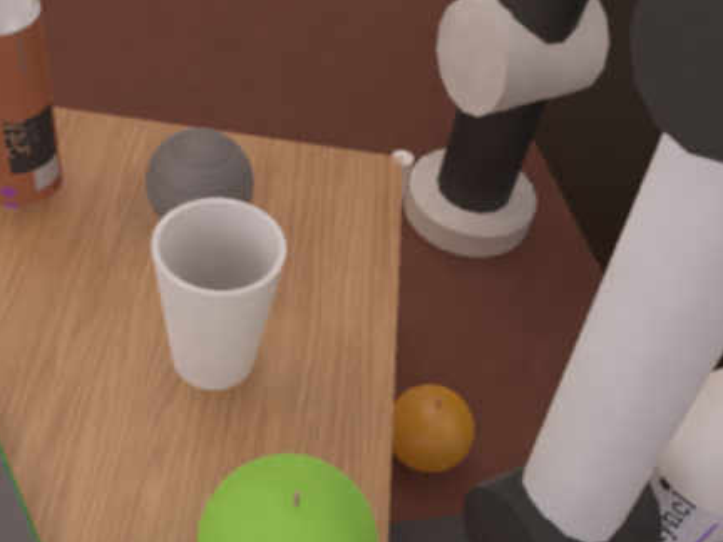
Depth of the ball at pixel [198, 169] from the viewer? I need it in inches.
~21.1 inches
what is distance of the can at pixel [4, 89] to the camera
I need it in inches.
~19.9 inches
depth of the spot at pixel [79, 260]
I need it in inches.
~21.9 inches
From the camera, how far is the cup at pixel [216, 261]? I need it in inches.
~19.7 inches
